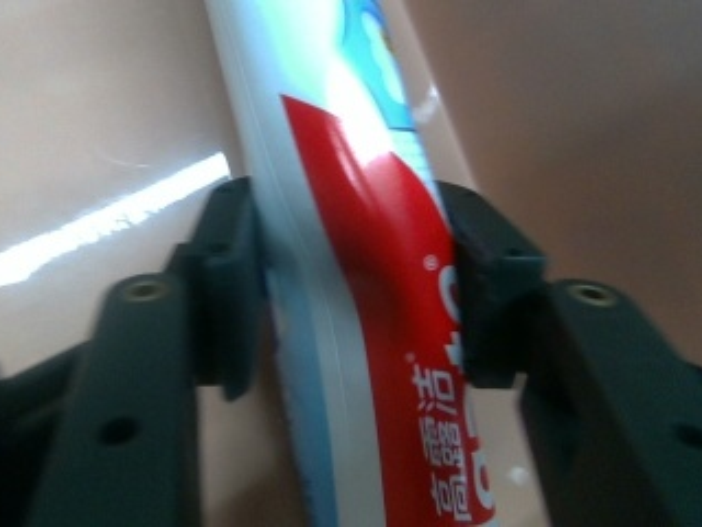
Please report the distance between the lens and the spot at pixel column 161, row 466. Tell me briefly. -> It's 4.6 cm away.
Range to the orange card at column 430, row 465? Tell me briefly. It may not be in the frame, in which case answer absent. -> absent
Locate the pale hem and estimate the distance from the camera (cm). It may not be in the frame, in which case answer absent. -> absent
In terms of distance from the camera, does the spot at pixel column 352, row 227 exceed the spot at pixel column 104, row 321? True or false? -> true
